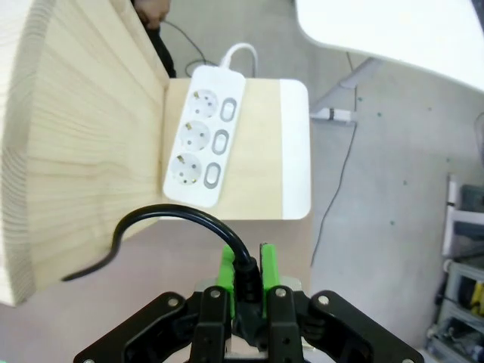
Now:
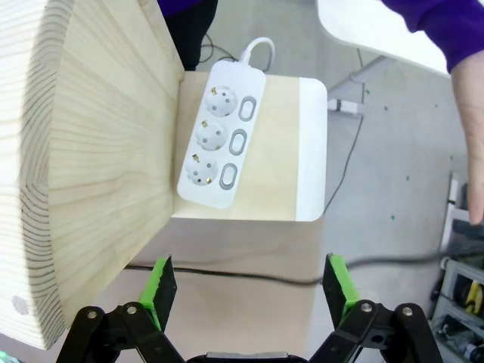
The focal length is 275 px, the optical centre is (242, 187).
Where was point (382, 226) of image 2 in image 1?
[381, 232]
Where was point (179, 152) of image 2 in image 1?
[165, 155]
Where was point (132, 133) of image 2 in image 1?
[112, 127]
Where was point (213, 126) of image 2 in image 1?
[197, 129]
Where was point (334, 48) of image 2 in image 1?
[325, 58]
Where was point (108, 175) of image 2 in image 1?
[86, 160]
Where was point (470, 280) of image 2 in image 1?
[474, 281]
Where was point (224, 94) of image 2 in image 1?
[206, 98]
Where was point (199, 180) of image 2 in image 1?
[185, 181]
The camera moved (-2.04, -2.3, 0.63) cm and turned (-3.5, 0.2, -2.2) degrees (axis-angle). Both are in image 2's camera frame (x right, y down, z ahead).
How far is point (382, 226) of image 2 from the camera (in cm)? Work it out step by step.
Same point in image 1: (381, 232)
Lens distortion: too large to triangulate
Estimated depth ≈ 138.3 cm
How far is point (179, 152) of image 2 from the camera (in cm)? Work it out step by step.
Same point in image 1: (165, 155)
Lens distortion: small
Without the rotation = (165, 155) rotated by (3.5, -0.2, 2.2) degrees = (165, 135)
Disparity in y = 135 − 152 = -17 px
Pixels from centre = 135 − 187 = -52 px
Depth = (focal length × move down − pixels from centre × move ahead) ÷ disparity = (275 × (-2.3) − (-52) × 0.63) ÷ (-17) = (-632.5 − (-32.76)) ÷ (-17) = -599.74 ÷ (-17) = 35.3 cm
